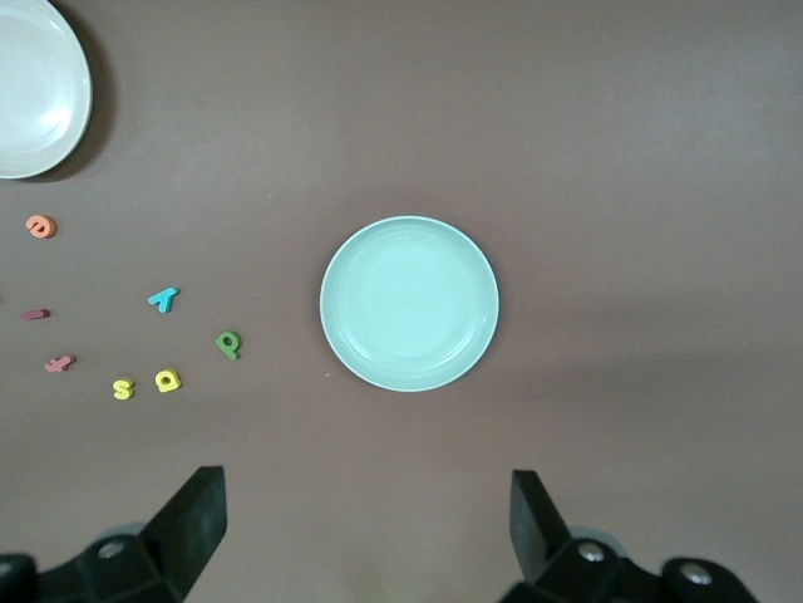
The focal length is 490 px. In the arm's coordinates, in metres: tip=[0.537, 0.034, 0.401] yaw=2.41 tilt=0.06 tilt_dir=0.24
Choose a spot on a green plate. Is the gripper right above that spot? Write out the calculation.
Green plate: pixel (408, 303)
Where the gripper would land: (403, 298)
Error right in the image ≈ 0.007 m
Error up in the image ≈ -0.006 m
Image right, in the arm's axes = (cos(yaw), sin(yaw)) = (cos(2.41), sin(2.41)) = (-0.744, 0.668)
Image up, in the arm's axes = (-sin(yaw), cos(yaw)) = (-0.668, -0.744)
Move = error right × image right + error up × image up = 0.007 × (-0.744, 0.668) + (-0.006) × (-0.668, -0.744) = (-0.001, 0.009) m
Goal = tip + move = (0.537, 0.034) + (-0.001, 0.009) = (0.536, 0.043) m
Distance to move = √((-0.001)² + 0.009²) = 0.009 m
Lined up (within 0.02 m)? 0.009 < 0.02, so yes
